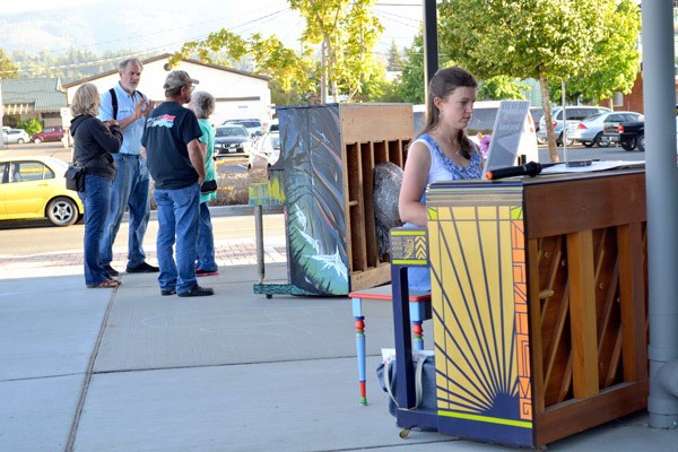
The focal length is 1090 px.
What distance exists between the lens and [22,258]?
14.9 meters

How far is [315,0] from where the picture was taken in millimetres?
20766

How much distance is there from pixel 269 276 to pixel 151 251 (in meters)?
4.21

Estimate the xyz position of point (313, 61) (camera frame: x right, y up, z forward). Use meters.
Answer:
(-0.56, 3.63, 23.97)

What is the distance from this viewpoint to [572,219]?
488cm

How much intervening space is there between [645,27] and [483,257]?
1.41 metres

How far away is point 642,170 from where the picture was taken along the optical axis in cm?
556

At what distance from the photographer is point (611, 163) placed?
561 centimetres

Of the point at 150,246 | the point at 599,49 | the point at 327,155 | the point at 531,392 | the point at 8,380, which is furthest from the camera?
the point at 599,49

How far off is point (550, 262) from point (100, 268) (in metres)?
6.79

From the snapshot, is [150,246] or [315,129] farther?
[150,246]

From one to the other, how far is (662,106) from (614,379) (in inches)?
52.9

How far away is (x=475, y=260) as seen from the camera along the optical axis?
4766 mm

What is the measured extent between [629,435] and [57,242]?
1372 centimetres

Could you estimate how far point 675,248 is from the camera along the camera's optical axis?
5.14 meters

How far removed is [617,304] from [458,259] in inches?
39.9

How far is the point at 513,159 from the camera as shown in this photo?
5344 mm

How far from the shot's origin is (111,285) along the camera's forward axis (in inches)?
424

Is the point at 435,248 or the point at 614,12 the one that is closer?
the point at 435,248

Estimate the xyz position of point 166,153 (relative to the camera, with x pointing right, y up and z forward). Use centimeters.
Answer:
(-151, 64, 951)

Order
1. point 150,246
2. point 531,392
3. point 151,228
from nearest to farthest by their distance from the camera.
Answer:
point 531,392 < point 150,246 < point 151,228

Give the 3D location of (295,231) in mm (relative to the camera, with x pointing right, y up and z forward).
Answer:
(-384, -45, 9570)

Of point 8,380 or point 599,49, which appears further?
point 599,49
